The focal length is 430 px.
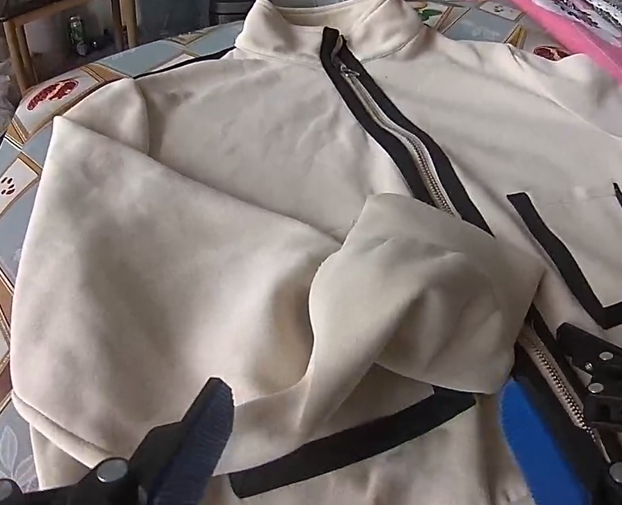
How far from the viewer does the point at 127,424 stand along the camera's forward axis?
15.6 centimetres

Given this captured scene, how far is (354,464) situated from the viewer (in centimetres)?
16.6

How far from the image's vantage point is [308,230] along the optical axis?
0.802ft

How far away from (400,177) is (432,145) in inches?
1.96

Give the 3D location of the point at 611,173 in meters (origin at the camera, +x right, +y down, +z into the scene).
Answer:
(0.263, -0.075, 0.308)

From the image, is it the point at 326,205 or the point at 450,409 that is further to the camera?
the point at 326,205

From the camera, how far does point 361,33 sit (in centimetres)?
41.0

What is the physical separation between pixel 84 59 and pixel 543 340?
1.800m

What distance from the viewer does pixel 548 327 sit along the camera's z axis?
0.699 feet

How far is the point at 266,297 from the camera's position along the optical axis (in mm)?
210

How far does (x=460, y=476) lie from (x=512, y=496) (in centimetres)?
2.8

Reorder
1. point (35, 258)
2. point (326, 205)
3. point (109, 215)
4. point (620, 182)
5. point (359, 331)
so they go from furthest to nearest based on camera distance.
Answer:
point (620, 182) > point (326, 205) > point (109, 215) > point (35, 258) > point (359, 331)

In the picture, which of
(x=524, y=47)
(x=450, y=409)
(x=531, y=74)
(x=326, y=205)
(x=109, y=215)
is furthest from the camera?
(x=524, y=47)

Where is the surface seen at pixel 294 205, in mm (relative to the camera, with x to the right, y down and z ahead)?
(-10, -30, 268)

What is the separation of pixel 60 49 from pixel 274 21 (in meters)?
1.486

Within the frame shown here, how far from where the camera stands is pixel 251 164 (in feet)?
0.960

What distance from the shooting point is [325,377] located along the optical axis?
6.12 inches

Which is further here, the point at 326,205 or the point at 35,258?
the point at 326,205

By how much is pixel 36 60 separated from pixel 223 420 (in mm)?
1754

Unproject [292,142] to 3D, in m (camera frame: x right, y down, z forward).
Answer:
(-0.014, -0.081, 0.311)

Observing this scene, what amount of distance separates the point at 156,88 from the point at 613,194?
0.407 meters

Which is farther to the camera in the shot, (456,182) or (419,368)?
(456,182)

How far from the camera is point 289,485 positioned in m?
0.160
